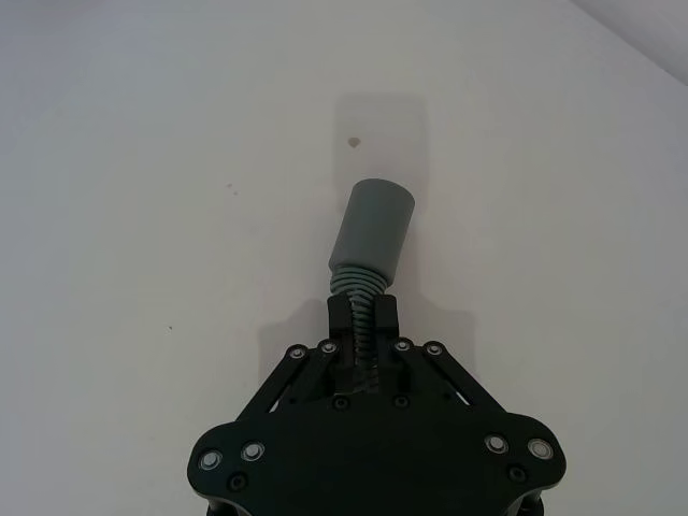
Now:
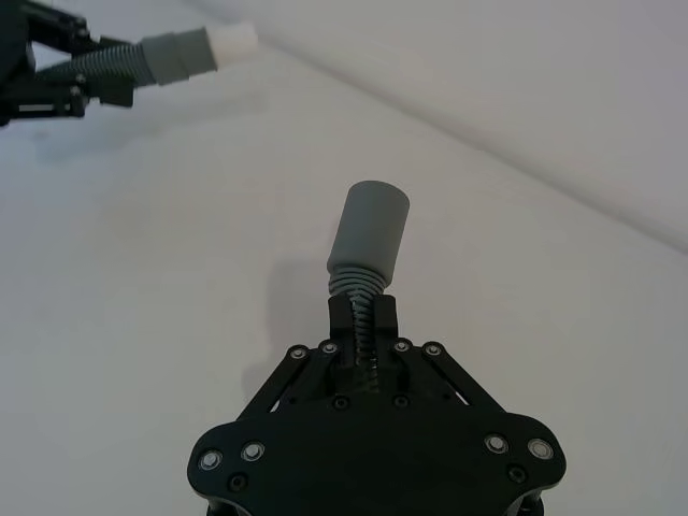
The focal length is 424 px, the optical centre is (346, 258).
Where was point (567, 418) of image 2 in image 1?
[560, 344]
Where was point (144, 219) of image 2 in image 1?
[100, 46]
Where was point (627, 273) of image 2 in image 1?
out of view
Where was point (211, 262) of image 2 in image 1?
[173, 108]
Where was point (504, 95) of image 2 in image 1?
out of view
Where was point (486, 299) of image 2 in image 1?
[502, 187]
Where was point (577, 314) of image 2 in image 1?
[619, 221]
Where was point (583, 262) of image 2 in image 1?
[652, 152]
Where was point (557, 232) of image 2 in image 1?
[630, 106]
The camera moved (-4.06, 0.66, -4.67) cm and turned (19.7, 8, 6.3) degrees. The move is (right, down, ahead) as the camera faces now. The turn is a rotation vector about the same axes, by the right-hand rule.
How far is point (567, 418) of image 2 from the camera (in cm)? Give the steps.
In image 1: (560, 344)
Lens distortion: small
Without the rotation = (560, 344) rotated by (-19.7, -8, -6.3) degrees = (528, 478)
Shift in y = 478 - 418 = 60 px
Pixels from centre = 478 - 258 = 220 px
Depth = (focal length * move down - pixels from centre * move ahead) / shift = (424 * 0.66 - 220 * (-4.67)) / 60 = (279.84 - (-1027.4)) / 60 = 1307.24 / 60 = 21.8 cm
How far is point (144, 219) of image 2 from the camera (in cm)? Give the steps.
In image 1: (100, 46)
Lens distortion: small
Without the rotation = (100, 46) rotated by (-19.7, -8, -6.3) degrees = (28, 226)
Shift in x = 28 - 144 = -116 px
Pixels from centre = 28 - 346 = -318 px
Depth = (focal length * move right - pixels from centre * move ahead) / shift = (424 * (-4.06) - (-318) * (-4.67)) / (-116) = (-1721.44 - 1485.06) / (-116) = -3206.5 / (-116) = 27.6 cm
